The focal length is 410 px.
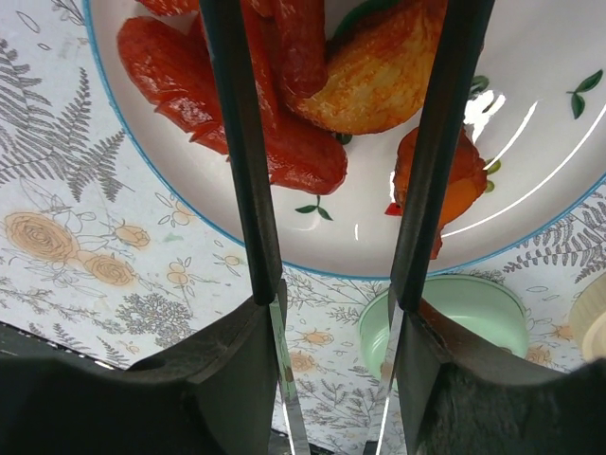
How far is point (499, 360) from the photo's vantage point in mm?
68

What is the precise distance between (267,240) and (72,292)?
0.23m

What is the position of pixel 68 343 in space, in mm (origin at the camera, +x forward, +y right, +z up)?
(331, -181, -90)

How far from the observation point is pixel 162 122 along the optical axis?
0.17m

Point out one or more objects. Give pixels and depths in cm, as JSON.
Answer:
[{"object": "orange-red food", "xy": [379, 77], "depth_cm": 13.6}, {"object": "white plate", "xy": [541, 115], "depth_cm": 15.8}, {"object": "green lid", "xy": [472, 312], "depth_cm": 22.4}]

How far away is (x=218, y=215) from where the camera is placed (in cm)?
20.0

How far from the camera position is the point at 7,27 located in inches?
6.80

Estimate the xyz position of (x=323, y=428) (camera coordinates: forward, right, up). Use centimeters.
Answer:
(39.2, 2.0, -19.4)

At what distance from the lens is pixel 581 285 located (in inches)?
9.01

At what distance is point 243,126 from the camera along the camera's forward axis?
0.282ft

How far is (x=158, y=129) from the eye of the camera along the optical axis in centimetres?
17.6

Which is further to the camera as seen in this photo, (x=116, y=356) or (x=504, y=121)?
(x=116, y=356)

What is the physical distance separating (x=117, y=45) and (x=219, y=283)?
155mm

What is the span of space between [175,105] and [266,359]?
94 millimetres

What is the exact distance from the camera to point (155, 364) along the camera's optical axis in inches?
2.76

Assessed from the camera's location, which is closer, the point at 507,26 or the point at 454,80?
the point at 454,80

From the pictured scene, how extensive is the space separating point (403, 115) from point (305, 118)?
1.45 inches

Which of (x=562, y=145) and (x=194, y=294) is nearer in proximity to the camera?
(x=562, y=145)
